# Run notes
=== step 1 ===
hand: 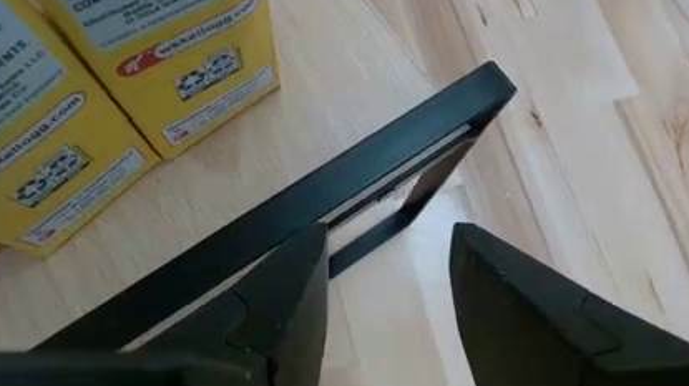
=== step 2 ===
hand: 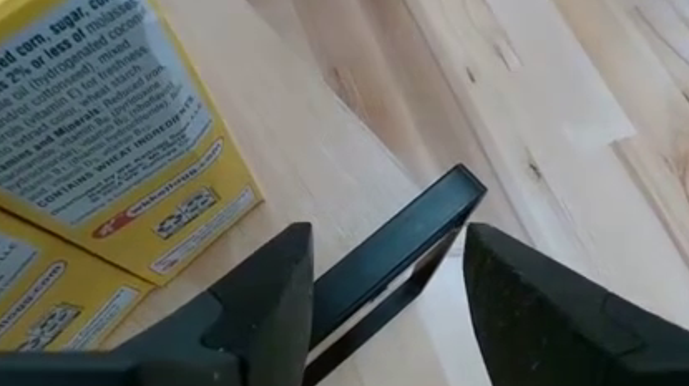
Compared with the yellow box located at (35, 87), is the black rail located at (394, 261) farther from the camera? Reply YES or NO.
YES
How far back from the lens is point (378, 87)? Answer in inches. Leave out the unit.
14.3
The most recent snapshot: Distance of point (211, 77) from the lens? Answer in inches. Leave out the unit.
7.5
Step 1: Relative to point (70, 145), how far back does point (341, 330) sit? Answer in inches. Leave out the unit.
7.2
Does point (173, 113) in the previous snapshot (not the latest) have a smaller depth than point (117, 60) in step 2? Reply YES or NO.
NO
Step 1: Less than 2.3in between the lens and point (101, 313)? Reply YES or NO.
NO
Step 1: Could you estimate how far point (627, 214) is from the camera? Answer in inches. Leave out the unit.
12.9
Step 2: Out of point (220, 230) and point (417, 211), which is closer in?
point (417, 211)
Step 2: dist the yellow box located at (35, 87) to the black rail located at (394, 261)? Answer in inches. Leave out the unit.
3.6
